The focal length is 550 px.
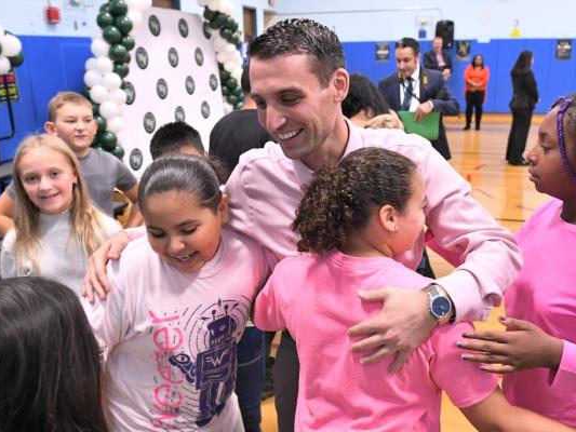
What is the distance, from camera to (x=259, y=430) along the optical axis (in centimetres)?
236

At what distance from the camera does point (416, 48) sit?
4722mm

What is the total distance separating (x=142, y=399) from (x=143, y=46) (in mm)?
6197

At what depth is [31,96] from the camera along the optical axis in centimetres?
614

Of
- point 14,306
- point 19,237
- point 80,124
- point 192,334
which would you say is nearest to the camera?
point 14,306

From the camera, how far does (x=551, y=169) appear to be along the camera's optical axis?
1299 millimetres

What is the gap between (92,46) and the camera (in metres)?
6.12

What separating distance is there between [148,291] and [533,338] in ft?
3.07

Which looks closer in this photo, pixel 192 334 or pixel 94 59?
pixel 192 334

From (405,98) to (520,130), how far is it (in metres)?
4.72

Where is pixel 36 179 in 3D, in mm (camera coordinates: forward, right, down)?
(2299, -1044, -150)

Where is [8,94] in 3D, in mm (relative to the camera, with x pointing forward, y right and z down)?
(5688, -2868, -1246)

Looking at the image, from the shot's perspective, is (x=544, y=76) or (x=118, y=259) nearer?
(x=118, y=259)

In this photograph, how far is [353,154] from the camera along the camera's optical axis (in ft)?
4.15

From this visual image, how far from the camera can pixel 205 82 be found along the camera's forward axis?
324 inches

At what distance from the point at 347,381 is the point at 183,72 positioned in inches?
283

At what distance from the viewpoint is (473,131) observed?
1266cm

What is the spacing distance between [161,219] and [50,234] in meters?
1.21

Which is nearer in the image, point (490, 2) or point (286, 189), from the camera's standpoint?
point (286, 189)

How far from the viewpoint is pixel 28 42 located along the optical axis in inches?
237

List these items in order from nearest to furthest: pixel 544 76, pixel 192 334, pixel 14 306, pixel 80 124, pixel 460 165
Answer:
1. pixel 14 306
2. pixel 192 334
3. pixel 80 124
4. pixel 460 165
5. pixel 544 76

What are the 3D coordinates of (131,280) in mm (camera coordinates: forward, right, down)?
(1457, -413, 170)

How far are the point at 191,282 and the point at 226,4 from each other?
24.2 feet
